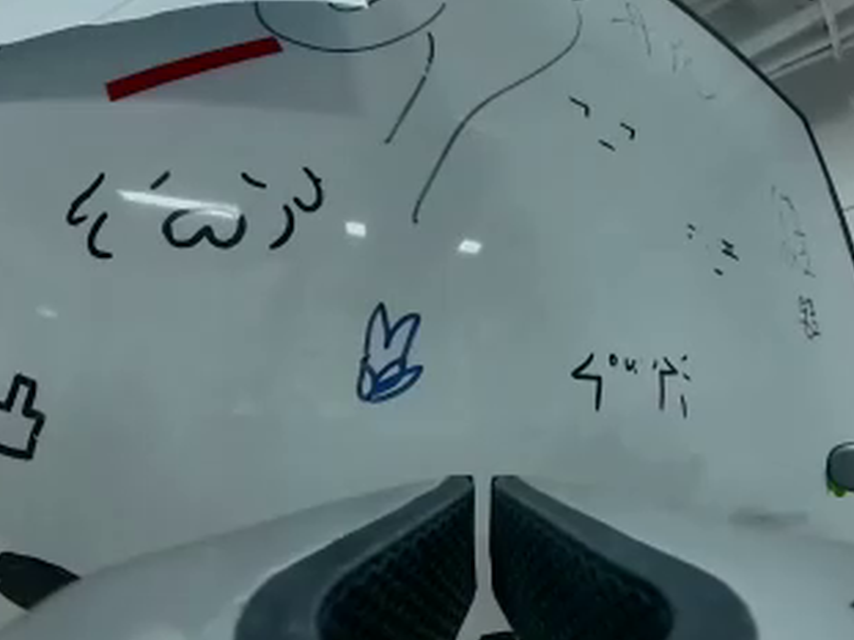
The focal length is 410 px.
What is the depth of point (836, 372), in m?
0.34
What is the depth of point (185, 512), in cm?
10.5
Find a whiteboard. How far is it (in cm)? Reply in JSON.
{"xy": [83, 300], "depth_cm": 10.9}
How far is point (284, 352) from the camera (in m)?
0.14
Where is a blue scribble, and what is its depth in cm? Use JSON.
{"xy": [388, 372], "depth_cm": 15.0}
